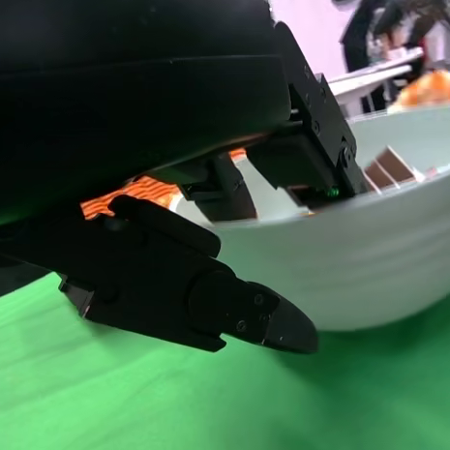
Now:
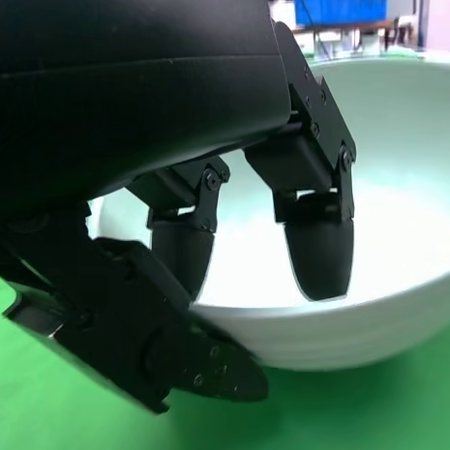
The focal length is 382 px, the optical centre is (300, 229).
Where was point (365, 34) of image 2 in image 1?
hidden
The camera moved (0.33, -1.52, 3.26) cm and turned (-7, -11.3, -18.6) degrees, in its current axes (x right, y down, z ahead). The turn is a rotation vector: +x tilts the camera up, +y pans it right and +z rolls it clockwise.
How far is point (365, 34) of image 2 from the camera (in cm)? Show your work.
In image 1: hidden, so can't triangulate
Depth by eye ≈ 111.9 cm
